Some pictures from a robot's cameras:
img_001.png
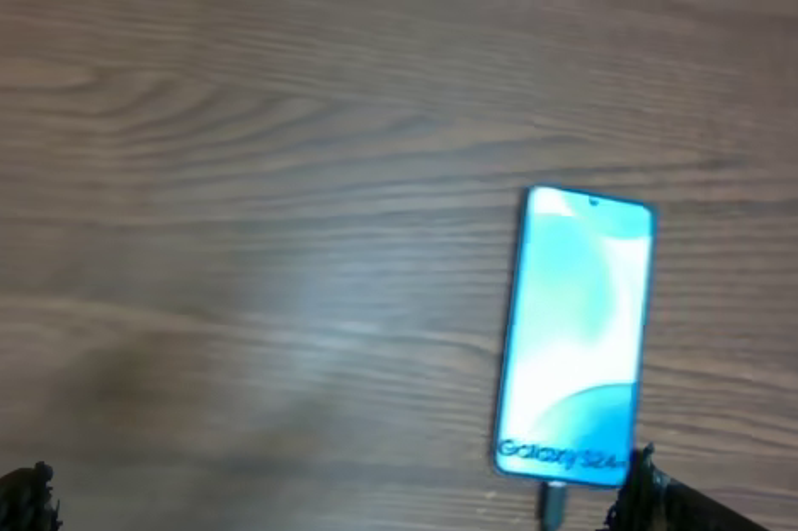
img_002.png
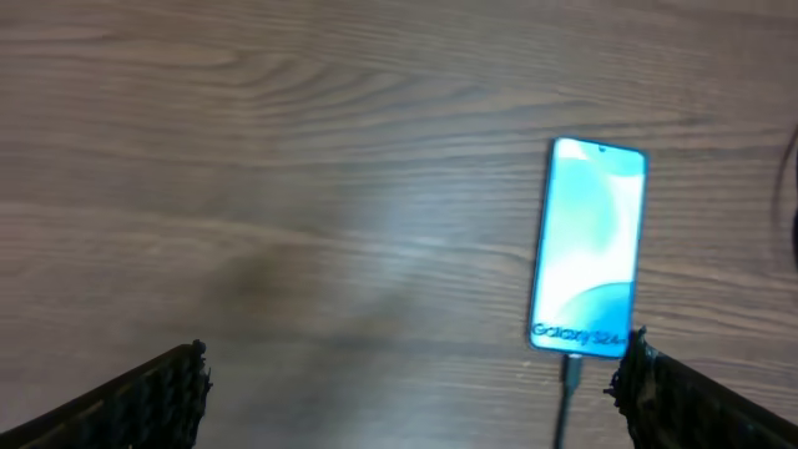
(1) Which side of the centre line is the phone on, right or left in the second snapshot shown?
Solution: right
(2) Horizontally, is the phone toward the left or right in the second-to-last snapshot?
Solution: right
